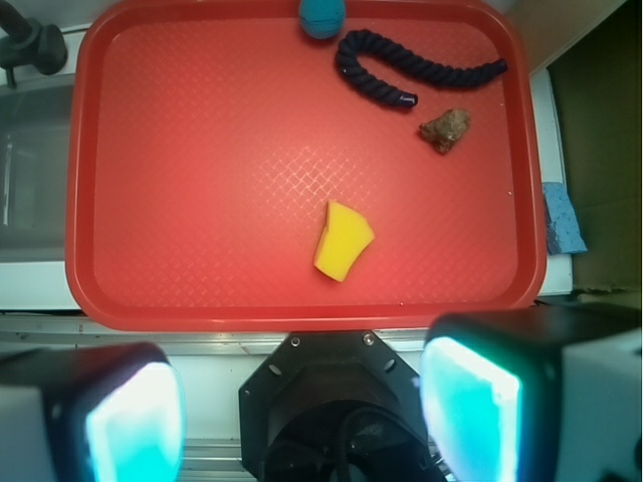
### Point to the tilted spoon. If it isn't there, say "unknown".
unknown

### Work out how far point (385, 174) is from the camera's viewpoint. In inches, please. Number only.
11.6

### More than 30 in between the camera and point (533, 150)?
No

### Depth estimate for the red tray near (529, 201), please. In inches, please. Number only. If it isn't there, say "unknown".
11.1

